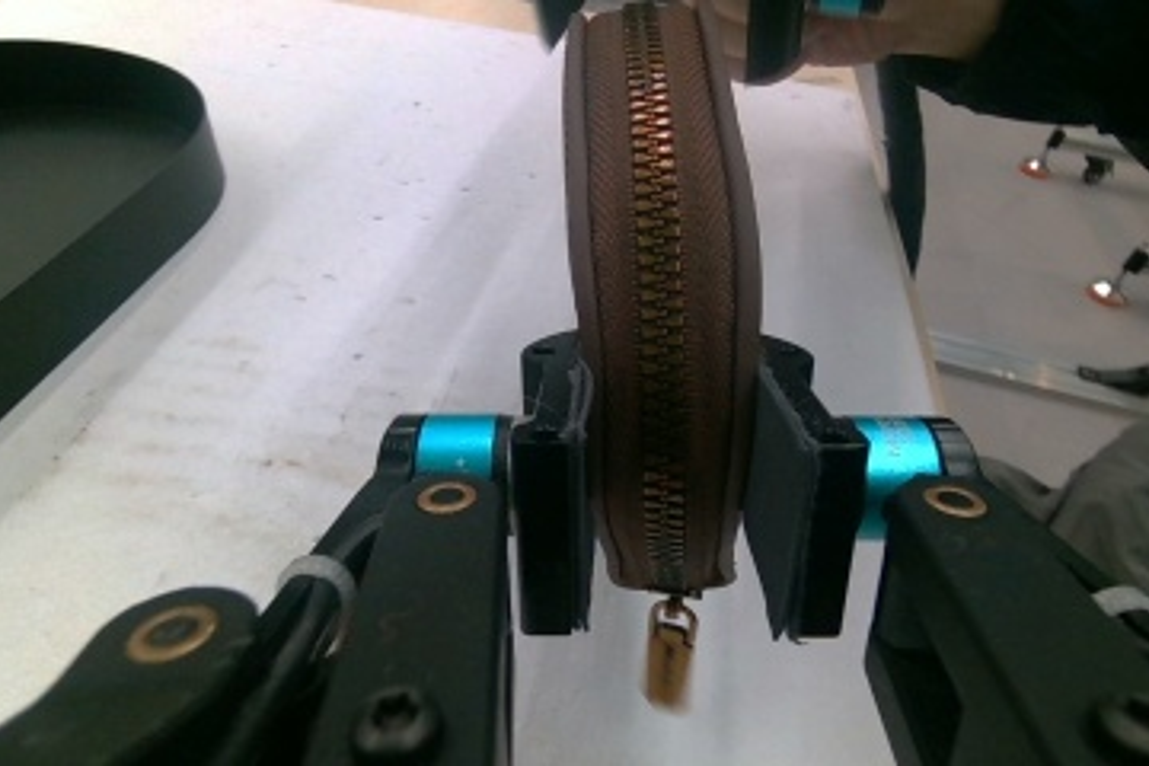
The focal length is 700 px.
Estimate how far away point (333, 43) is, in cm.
40.2
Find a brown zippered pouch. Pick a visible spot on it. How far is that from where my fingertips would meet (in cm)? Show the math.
Where the fingertips would meet: pixel (659, 428), depth ≈ 11.4 cm
Brown zippered pouch: pixel (662, 244), depth ≈ 8.6 cm
Ahead = object depth − fingertip depth = 8.6 − 11.4 = -2.8 cm
Right of the fingertips ≈ -0.2 cm
Down from the fingertips ≈ -2.5 cm
Distance = √(ahead² + right² + down²) = √((-2.8)² + (-0.2)² + (-2.5)²) = 3.8 cm
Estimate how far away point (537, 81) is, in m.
0.393
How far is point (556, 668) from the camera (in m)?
0.167
